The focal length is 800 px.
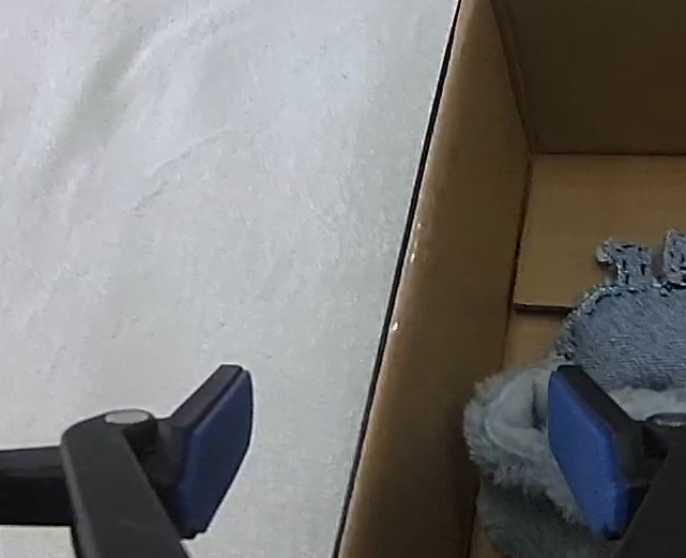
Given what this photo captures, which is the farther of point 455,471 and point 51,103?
point 51,103

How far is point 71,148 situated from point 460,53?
26.0 cm

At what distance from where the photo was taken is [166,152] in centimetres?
35.9

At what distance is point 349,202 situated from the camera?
301 mm

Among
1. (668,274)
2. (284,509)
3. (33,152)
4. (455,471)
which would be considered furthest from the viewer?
(33,152)

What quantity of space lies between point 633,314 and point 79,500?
0.537 feet

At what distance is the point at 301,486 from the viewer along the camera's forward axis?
246 mm

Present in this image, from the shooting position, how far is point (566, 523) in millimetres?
168

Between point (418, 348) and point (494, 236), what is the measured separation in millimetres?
66

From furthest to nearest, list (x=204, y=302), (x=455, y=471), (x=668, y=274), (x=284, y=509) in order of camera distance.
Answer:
(x=204, y=302), (x=284, y=509), (x=668, y=274), (x=455, y=471)

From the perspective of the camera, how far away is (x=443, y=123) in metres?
0.18

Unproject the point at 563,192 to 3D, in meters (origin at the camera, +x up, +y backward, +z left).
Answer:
(0.027, -0.250, -0.071)

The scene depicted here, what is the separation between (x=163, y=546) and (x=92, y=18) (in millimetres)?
446

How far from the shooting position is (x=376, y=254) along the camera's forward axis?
282 mm

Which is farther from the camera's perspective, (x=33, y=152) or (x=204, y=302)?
(x=33, y=152)

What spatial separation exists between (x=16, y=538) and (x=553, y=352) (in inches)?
8.06

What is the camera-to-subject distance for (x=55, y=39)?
0.46m

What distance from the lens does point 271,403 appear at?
266 mm

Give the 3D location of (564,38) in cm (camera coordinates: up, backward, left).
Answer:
(6.9, -21.6, -6.4)

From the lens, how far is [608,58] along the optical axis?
0.22 meters

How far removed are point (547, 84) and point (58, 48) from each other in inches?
13.03

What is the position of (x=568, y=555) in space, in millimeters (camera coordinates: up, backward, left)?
(-63, -167, -49)

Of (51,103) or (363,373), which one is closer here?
(363,373)
